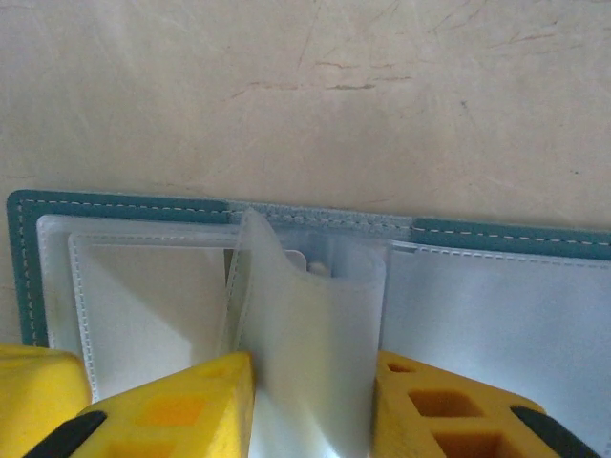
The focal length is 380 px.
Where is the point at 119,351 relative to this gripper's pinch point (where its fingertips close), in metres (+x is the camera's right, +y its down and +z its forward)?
(-0.047, -0.004, 0.001)

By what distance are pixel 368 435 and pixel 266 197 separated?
0.058 m

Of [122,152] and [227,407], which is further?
[122,152]

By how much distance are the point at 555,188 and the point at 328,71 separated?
0.055 m

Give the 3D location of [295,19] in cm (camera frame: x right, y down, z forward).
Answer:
(-0.1, -4.6, 8.1)

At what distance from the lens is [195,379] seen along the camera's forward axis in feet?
0.248

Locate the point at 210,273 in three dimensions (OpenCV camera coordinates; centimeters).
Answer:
(-2.2, 1.0, 9.0)

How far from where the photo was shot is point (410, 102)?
3.18 inches

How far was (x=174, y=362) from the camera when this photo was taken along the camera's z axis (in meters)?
0.095

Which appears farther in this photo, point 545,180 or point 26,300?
point 26,300

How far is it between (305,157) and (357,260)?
27mm

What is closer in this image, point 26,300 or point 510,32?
point 510,32

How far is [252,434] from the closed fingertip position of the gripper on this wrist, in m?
0.020

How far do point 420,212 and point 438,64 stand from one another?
1.25 inches

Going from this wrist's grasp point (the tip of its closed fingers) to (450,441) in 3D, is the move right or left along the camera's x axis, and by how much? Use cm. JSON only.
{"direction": "right", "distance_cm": 2.2}

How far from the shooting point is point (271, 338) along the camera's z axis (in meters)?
0.082

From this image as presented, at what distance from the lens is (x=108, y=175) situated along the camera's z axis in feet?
0.317

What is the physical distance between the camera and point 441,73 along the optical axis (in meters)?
0.078

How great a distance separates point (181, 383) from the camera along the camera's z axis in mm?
74

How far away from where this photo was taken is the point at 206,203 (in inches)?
3.65

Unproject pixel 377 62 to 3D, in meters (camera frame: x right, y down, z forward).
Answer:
(0.016, -0.036, 0.080)

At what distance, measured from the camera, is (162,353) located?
3.71 inches

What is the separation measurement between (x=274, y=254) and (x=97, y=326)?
0.166ft

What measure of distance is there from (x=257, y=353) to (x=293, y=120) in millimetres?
54
